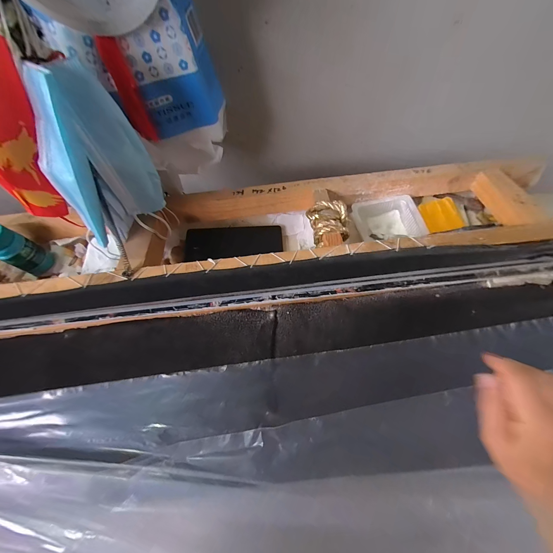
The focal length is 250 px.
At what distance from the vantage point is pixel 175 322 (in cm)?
37.1

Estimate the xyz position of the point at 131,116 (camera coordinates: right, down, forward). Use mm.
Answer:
(-181, -200, 309)

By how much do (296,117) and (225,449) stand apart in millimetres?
567

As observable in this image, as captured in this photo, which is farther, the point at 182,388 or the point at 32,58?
the point at 182,388

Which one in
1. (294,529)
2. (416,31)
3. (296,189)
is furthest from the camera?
(416,31)

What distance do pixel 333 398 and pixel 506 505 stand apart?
224mm

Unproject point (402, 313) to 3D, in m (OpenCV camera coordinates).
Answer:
(0.185, 0.054, 0.363)

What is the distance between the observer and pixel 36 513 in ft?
0.903

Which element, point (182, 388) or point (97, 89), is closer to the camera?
point (97, 89)

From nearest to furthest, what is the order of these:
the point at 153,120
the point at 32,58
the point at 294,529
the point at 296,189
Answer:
the point at 32,58
the point at 294,529
the point at 153,120
the point at 296,189

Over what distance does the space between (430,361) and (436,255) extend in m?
0.142

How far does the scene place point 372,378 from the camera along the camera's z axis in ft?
1.085

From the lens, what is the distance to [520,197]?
0.355 metres

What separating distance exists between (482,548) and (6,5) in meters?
0.694

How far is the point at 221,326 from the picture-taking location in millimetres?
362

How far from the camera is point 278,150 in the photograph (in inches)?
20.26

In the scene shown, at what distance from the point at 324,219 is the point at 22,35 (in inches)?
13.27

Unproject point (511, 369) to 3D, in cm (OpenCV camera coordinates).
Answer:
(24.2, 9.6, 25.6)

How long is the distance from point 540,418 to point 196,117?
0.500 m

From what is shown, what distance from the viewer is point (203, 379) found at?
338 millimetres

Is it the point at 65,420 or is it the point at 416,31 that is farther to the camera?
the point at 416,31

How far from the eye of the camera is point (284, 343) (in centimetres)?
35.2

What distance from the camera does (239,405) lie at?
1.066ft
